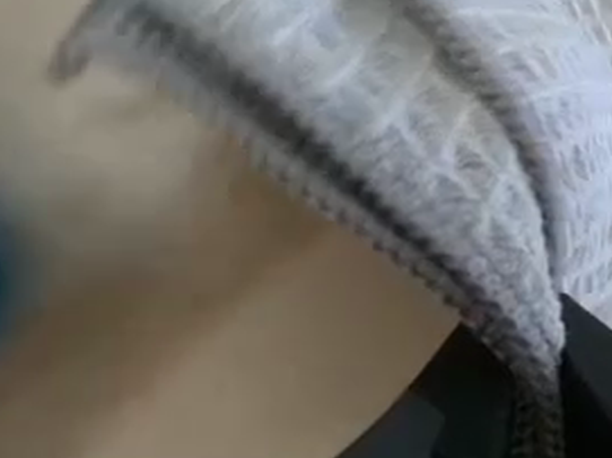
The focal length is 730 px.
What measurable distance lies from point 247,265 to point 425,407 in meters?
0.095

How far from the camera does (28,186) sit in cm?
15.9

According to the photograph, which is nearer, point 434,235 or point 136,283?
point 434,235

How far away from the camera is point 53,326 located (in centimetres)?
16.0

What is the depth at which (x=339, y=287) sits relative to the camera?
162 millimetres

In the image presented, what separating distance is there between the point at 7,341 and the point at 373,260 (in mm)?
75

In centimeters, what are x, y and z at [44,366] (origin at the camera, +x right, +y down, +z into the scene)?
(-5.1, 2.7, 16.1)

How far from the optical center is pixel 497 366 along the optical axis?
0.078 meters

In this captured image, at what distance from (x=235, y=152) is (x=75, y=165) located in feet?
0.104

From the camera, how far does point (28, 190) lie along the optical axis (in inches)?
6.26

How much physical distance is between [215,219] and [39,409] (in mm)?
51

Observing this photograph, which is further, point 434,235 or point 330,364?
point 330,364

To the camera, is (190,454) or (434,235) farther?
(190,454)

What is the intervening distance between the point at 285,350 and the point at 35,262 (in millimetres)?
53

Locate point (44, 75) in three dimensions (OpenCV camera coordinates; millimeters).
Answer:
(-51, -31, 158)

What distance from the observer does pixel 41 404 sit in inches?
6.33

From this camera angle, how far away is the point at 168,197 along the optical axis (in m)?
0.160

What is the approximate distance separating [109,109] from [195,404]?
0.209ft

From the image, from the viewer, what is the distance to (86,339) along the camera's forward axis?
0.161 metres

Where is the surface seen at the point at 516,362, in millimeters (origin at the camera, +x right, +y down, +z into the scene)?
(24, 15, 80)

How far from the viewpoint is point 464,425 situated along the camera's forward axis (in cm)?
6.5
